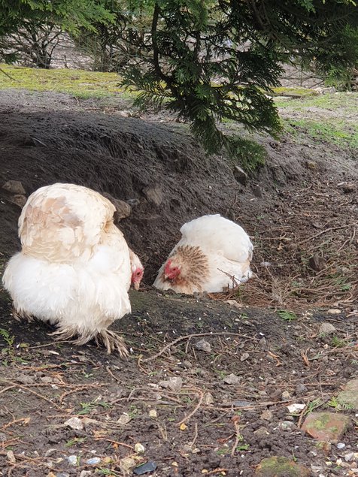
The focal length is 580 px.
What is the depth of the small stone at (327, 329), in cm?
372.9
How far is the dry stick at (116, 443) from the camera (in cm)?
239.6
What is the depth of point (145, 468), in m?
2.242
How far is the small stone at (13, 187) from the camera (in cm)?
490.6
